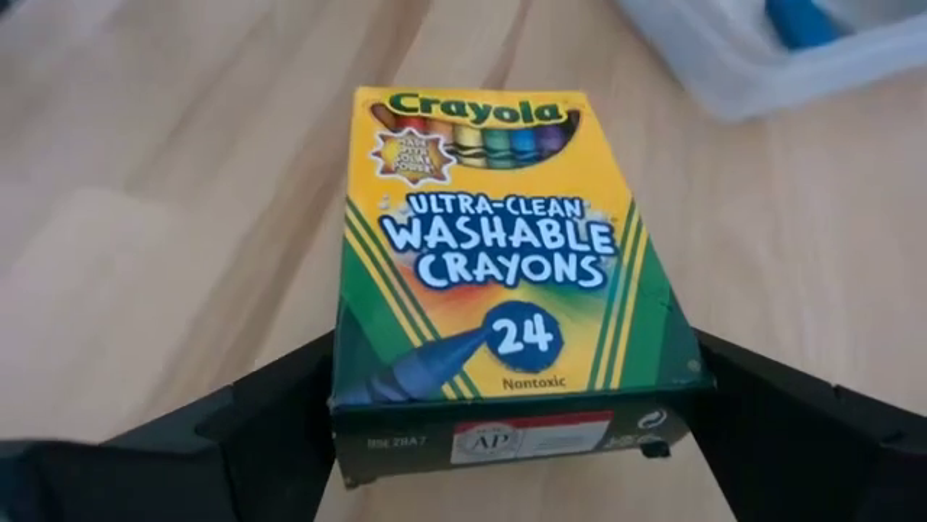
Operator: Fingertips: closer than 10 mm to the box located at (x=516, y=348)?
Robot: No.
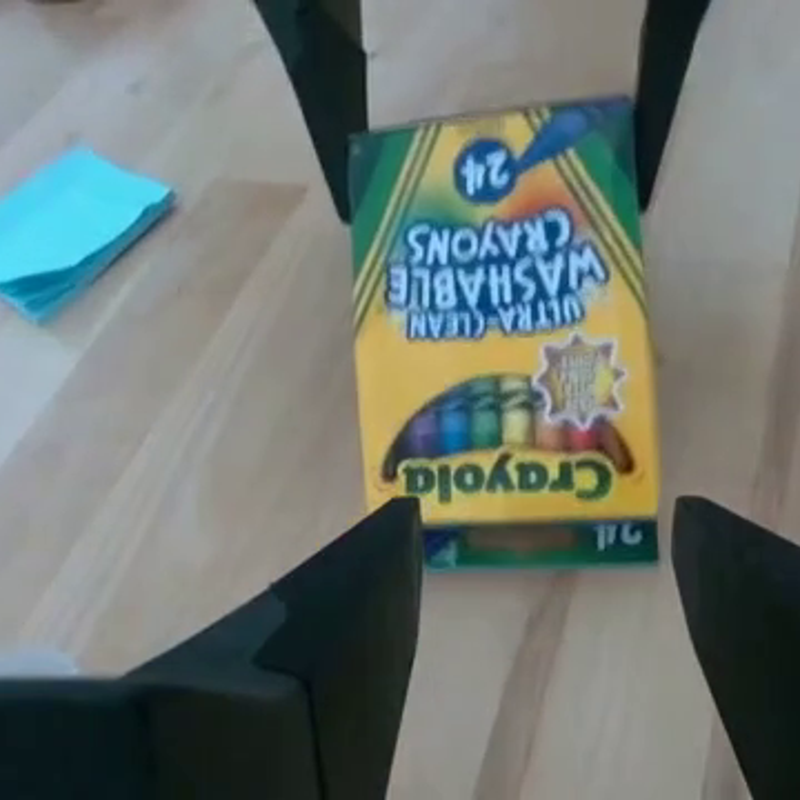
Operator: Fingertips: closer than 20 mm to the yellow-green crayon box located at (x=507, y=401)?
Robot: No.
